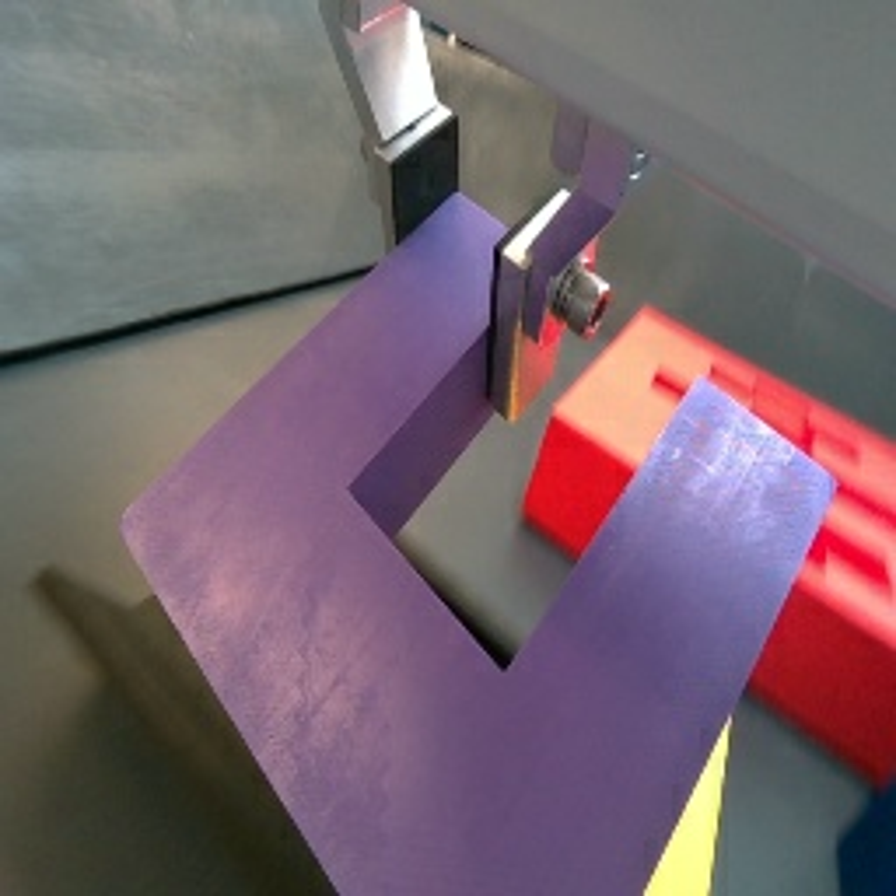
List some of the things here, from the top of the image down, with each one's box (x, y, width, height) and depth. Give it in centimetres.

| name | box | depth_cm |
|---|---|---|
| red rectangular block | [525, 308, 371, 476] | 24.1 |
| yellow block | [644, 721, 88, 175] | 15.1 |

